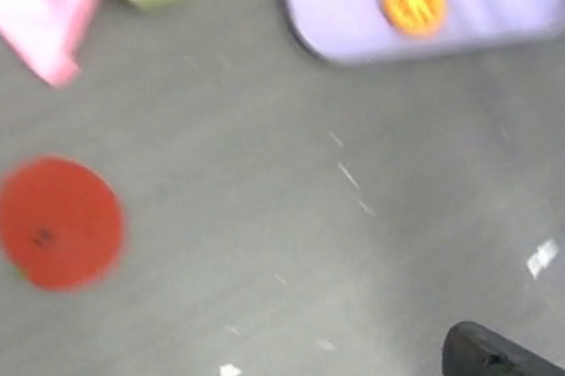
Find the distance between the orange sticker located at x=414, y=7 and the camera. [cm] Leave out the unit.
=> 53.2
What's the grasp width for the red disc in cm? Leave out the unit.
=> 8.4
